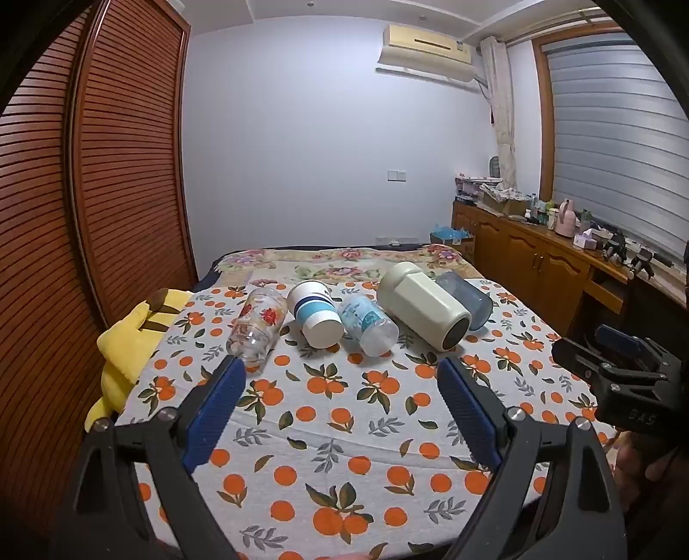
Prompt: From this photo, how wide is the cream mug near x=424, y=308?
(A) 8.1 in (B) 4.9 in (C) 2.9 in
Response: C

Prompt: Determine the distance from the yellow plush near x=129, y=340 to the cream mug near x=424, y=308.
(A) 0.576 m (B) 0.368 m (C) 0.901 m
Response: A

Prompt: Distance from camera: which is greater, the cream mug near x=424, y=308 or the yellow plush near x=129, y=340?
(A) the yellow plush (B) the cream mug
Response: A

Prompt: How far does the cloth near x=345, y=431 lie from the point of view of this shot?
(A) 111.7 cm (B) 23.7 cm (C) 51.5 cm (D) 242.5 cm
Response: B

